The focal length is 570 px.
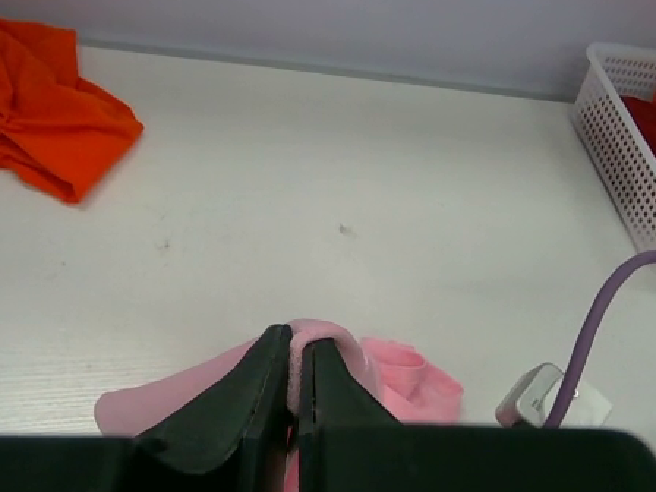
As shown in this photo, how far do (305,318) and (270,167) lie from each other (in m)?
0.192

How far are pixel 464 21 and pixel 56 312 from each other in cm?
62.9

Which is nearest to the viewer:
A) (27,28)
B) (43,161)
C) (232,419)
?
(232,419)

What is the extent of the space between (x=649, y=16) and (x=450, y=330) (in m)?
0.582

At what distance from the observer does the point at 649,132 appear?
2.504 ft

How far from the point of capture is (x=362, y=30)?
0.771 m

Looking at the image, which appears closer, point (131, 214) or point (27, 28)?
point (131, 214)

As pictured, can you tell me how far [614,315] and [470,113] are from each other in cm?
33.3

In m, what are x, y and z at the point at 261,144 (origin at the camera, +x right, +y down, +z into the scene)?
(-0.078, -0.118, 0.672)

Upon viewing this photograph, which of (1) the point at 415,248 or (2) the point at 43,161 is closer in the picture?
(2) the point at 43,161

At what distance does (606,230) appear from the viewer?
757 mm

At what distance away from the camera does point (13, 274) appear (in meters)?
0.499

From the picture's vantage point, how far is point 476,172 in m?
0.750

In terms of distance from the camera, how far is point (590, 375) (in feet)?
2.016

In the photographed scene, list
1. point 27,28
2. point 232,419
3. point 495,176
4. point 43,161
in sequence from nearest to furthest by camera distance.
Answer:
1. point 232,419
2. point 43,161
3. point 27,28
4. point 495,176

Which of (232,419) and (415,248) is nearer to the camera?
(232,419)

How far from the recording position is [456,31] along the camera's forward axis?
0.798 meters

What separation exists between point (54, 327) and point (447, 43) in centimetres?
62.6

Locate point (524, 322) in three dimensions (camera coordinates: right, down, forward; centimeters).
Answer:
(21.7, 8.5, 63.1)

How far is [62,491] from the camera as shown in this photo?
0.037 m

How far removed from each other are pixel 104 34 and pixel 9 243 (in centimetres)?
32.4

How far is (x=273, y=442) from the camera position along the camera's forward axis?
9.2 centimetres

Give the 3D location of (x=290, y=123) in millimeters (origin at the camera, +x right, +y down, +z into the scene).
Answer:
(-46, -148, 705)
